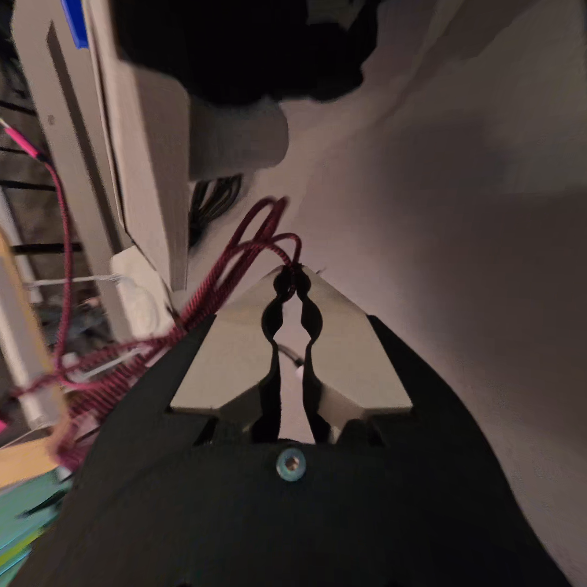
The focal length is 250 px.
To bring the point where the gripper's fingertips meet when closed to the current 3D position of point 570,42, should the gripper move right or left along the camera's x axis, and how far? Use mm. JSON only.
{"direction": "right", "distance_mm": 147}

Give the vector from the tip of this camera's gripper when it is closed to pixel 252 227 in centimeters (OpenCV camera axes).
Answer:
(-4.5, -5.9, 12.4)

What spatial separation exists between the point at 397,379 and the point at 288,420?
0.940 feet

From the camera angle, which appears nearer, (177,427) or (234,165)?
(177,427)

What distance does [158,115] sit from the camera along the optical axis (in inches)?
2.41

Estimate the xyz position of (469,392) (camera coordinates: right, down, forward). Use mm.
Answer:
(139, 78, 195)

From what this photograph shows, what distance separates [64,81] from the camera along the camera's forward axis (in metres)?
0.431

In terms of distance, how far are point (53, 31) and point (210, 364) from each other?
68.7 cm

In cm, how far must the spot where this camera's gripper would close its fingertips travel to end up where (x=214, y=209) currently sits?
18.2

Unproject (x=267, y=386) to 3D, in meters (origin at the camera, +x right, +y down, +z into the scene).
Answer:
(-0.007, 0.026, 0.070)

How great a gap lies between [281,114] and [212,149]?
0.106 feet

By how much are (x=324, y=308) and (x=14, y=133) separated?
0.474m

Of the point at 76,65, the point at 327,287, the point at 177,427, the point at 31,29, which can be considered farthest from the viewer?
the point at 31,29

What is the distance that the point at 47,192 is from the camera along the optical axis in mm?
2519

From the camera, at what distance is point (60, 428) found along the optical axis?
311 millimetres

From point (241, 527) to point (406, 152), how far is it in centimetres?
22.1

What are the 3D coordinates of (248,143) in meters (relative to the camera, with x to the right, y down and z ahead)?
(-0.016, -0.053, 0.088)

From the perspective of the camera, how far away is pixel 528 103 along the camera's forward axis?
0.144 metres

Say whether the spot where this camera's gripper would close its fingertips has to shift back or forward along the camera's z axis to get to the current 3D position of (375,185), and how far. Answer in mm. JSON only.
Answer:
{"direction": "forward", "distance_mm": 47}

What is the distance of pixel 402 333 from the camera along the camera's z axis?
0.213 meters

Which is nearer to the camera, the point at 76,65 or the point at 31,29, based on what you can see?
the point at 76,65

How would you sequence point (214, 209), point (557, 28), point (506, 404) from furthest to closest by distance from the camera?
point (214, 209) → point (506, 404) → point (557, 28)

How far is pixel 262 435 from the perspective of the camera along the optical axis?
31.1 cm

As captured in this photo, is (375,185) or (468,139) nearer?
(468,139)

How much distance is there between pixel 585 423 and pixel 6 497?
235.68 inches

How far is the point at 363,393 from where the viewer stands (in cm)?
6.7

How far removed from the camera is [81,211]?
1.694 feet
